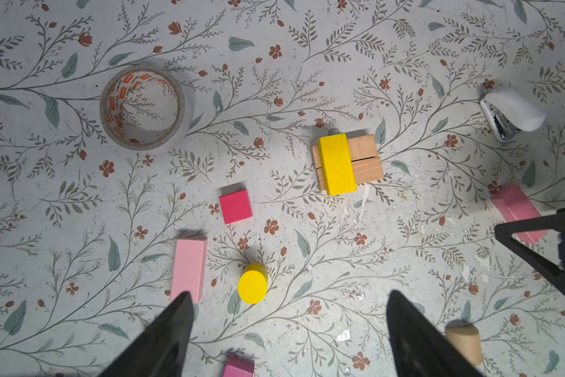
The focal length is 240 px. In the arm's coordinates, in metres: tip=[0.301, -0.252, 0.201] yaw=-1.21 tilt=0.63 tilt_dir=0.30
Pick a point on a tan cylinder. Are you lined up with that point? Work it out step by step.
Tan cylinder: pixel (463, 337)
Spot straight below the gripper: (278, 242)
Error right in the image: about 0.202 m
Error up in the image: about -0.094 m
Image right, in the arm's axes = (cos(yaw), sin(yaw)) = (cos(-1.21), sin(-1.21)) = (0.353, -0.936)
Image up, in the arm's axes = (-sin(yaw), cos(yaw)) = (0.936, 0.353)
Move = error right * image right + error up * image up = 0.202 * (0.353, -0.936) + (-0.094) * (0.936, 0.353) = (-0.017, -0.222) m
Target = tip + move = (0.301, -0.252) + (-0.017, -0.222) = (0.284, -0.474) m
Distance to move = sqrt((-0.017)^2 + (-0.222)^2) = 0.223 m
Lined up (within 0.02 m)? 0.223 >= 0.02, so no
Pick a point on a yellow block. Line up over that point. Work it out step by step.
Yellow block: pixel (333, 147)
Spot straight below the gripper: (278, 242)
Error right in the image: about 0.059 m
Error up in the image: about 0.097 m
Image right, in the arm's axes = (cos(yaw), sin(yaw)) = (cos(-1.21), sin(-1.21)) = (0.353, -0.936)
Image up, in the arm's axes = (-sin(yaw), cos(yaw)) = (0.936, 0.353)
Move = error right * image right + error up * image up = 0.059 * (0.353, -0.936) + 0.097 * (0.936, 0.353) = (0.112, -0.021) m
Target = tip + move = (0.301, -0.252) + (0.112, -0.021) = (0.413, -0.273) m
Distance to move = sqrt(0.112^2 + (-0.021)^2) = 0.114 m
Already lined up (within 0.02 m)? 0.114 >= 0.02, so no
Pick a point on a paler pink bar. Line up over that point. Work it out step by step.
Paler pink bar: pixel (191, 248)
Spot straight below the gripper: (278, 242)
Error right in the image: about -0.092 m
Error up in the image: about -0.004 m
Image right, in the arm's axes = (cos(yaw), sin(yaw)) = (cos(-1.21), sin(-1.21)) = (0.353, -0.936)
Image up, in the arm's axes = (-sin(yaw), cos(yaw)) = (0.936, 0.353)
Move = error right * image right + error up * image up = -0.092 * (0.353, -0.936) + (-0.004) * (0.936, 0.353) = (-0.036, 0.085) m
Target = tip + move = (0.301, -0.252) + (-0.036, 0.085) = (0.265, -0.167) m
Distance to move = sqrt((-0.036)^2 + 0.085^2) = 0.092 m
Already lined up (within 0.02 m)? 0.092 >= 0.02, so no
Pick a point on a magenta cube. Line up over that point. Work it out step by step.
Magenta cube: pixel (234, 203)
Spot straight below the gripper: (278, 242)
Error right in the image: about -0.048 m
Error up in the image: about 0.040 m
Image right, in the arm's axes = (cos(yaw), sin(yaw)) = (cos(-1.21), sin(-1.21)) = (0.353, -0.936)
Image up, in the arm's axes = (-sin(yaw), cos(yaw)) = (0.936, 0.353)
Move = error right * image right + error up * image up = -0.048 * (0.353, -0.936) + 0.040 * (0.936, 0.353) = (0.020, 0.059) m
Target = tip + move = (0.301, -0.252) + (0.020, 0.059) = (0.321, -0.193) m
Distance to move = sqrt(0.020^2 + 0.059^2) = 0.062 m
Already lined up (within 0.02 m)? 0.062 >= 0.02, so no
